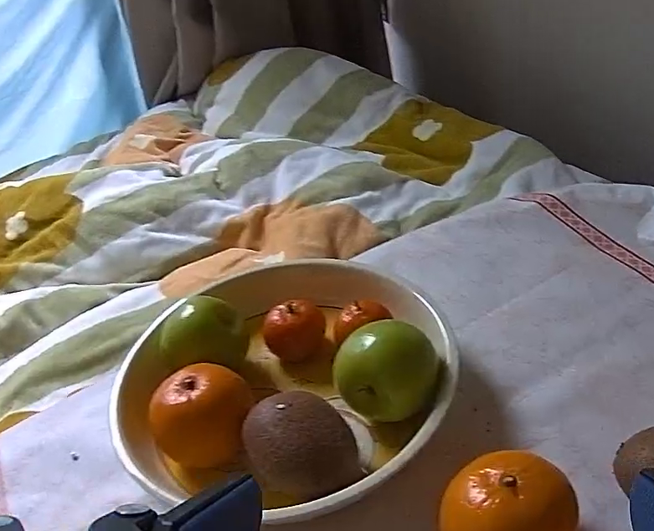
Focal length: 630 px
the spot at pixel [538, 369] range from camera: 35.5 cm
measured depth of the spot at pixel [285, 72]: 119.3 cm
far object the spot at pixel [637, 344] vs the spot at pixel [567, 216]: The spot at pixel [567, 216]
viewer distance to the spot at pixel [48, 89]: 141.0 cm
